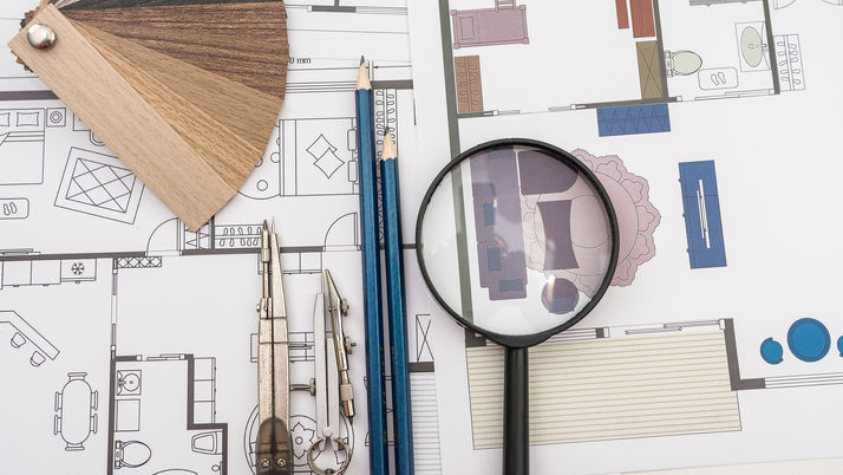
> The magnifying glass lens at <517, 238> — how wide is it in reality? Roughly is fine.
8 centimetres.
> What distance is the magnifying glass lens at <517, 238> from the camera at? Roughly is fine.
32 centimetres.
